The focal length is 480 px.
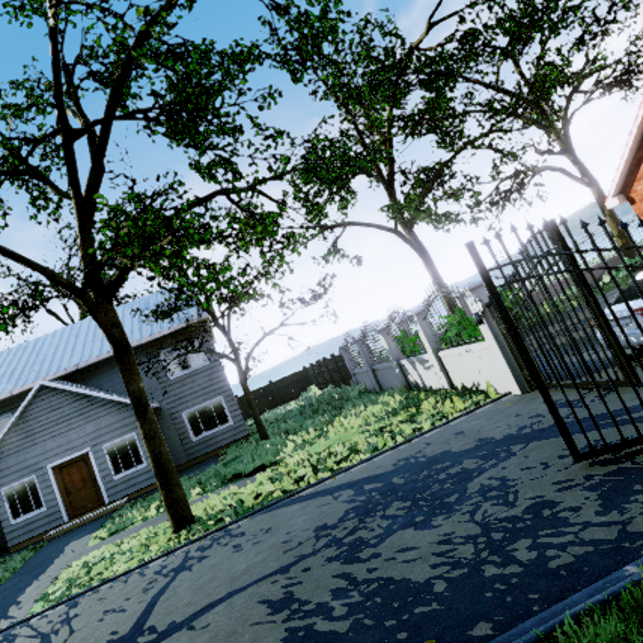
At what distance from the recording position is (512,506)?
5806 millimetres

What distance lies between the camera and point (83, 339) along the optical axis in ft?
76.3

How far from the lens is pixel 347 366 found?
24296 millimetres

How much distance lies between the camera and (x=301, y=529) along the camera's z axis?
25.8 feet

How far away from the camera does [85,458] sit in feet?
59.6

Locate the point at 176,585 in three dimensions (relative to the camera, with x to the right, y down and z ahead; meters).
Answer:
(-2.33, 4.16, 7.57)

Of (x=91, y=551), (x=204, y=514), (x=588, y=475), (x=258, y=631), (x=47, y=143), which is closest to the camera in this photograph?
(x=258, y=631)

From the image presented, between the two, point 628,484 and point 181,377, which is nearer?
point 628,484

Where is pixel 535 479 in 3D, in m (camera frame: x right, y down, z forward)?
(2.55, 1.92, 6.29)

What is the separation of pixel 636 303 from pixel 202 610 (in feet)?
29.0

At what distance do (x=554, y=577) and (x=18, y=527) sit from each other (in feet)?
63.9

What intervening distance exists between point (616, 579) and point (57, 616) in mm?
8888

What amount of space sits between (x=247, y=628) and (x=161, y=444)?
640 cm

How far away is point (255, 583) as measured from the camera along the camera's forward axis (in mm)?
6428

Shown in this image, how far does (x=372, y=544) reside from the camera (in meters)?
6.24

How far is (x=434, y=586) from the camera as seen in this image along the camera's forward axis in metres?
4.78

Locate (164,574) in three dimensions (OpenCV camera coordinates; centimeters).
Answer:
(-279, 442, 835)

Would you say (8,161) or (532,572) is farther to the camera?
(8,161)

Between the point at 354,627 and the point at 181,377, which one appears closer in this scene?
the point at 354,627

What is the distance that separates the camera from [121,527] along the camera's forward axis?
1359 centimetres

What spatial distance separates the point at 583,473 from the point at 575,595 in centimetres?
226

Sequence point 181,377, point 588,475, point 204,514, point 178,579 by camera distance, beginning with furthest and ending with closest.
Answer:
point 181,377, point 204,514, point 178,579, point 588,475

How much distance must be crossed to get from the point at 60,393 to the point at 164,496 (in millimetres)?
10176
